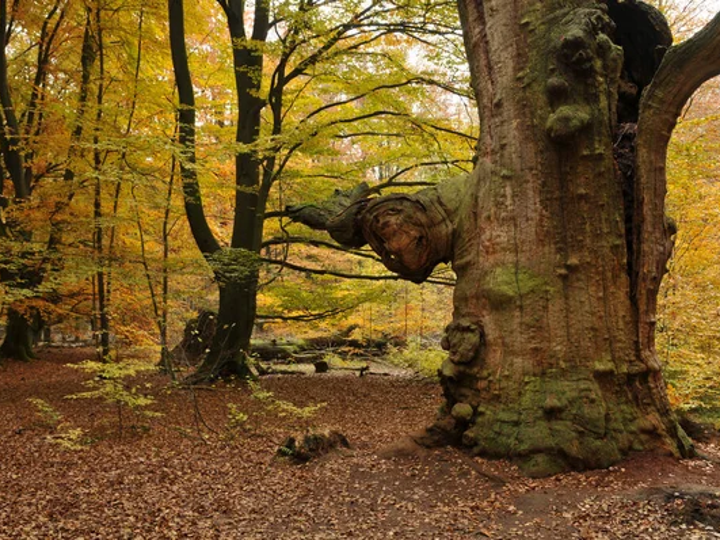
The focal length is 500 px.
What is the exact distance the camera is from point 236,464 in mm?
4922

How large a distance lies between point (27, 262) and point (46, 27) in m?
7.11

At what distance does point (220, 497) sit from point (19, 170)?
1052 centimetres

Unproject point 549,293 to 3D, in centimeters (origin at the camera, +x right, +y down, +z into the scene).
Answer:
(141, 18, 375)

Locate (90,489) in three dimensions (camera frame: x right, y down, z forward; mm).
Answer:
(-2295, 1863, 4256)

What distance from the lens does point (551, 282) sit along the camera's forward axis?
12.3ft

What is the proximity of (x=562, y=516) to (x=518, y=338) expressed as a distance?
4.06 feet

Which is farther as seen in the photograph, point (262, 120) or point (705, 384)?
point (262, 120)

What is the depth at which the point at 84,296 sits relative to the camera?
40.9 feet

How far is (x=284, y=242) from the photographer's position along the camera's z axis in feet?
34.7

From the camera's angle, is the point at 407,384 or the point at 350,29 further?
the point at 407,384

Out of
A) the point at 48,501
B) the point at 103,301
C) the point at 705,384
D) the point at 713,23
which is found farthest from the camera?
the point at 103,301

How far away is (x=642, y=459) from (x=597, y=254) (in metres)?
1.46

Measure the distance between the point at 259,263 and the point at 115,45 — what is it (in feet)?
20.0

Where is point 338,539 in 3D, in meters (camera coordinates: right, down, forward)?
(-0.13, 1.63, 3.04)

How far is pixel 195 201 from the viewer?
946 cm

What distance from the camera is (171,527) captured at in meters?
3.38

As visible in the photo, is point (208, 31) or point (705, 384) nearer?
point (705, 384)

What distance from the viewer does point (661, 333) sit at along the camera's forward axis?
335 inches

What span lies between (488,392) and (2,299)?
9490mm

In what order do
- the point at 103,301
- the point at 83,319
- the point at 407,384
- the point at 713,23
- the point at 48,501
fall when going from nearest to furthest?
the point at 713,23, the point at 48,501, the point at 103,301, the point at 407,384, the point at 83,319

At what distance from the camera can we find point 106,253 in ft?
30.1

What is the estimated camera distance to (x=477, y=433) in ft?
12.6
